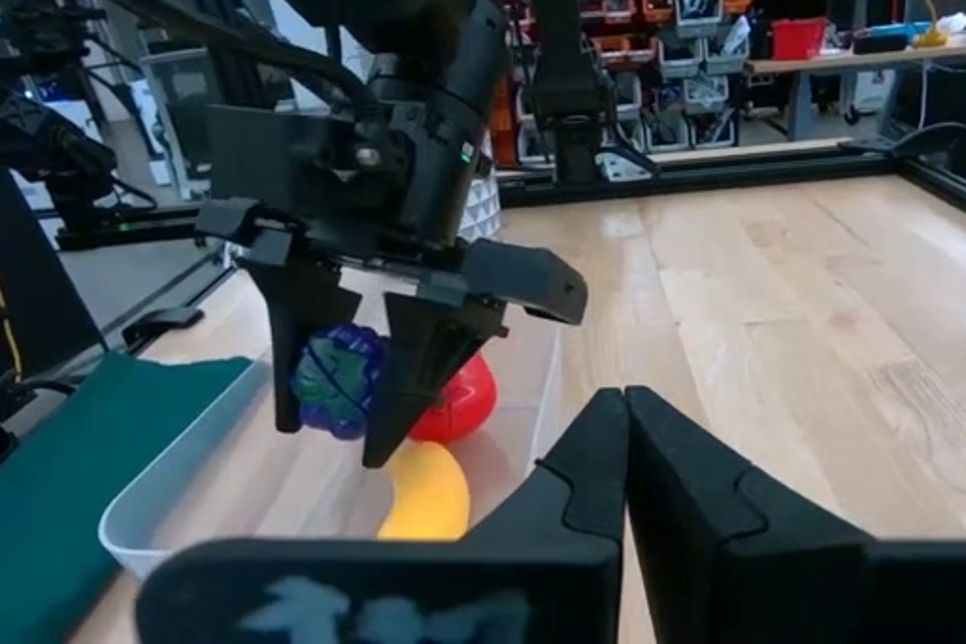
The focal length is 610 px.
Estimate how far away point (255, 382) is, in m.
0.415
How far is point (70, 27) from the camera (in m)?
3.252
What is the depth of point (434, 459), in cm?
28.5
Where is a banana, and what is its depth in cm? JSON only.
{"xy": [431, 510], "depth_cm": 25.9}
